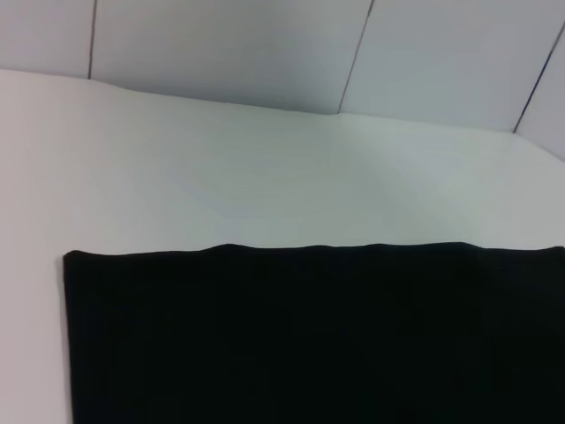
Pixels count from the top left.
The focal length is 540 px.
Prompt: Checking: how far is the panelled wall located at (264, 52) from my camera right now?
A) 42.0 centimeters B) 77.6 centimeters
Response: B)

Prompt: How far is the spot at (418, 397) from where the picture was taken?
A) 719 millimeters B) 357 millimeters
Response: B)

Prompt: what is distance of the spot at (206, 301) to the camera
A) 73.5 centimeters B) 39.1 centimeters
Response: B)

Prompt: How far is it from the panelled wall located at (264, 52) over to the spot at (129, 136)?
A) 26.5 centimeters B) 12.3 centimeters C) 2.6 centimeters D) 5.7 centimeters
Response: A)

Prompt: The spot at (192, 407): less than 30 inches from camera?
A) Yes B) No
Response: A)

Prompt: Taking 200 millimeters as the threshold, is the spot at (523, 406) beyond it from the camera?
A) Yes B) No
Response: A)

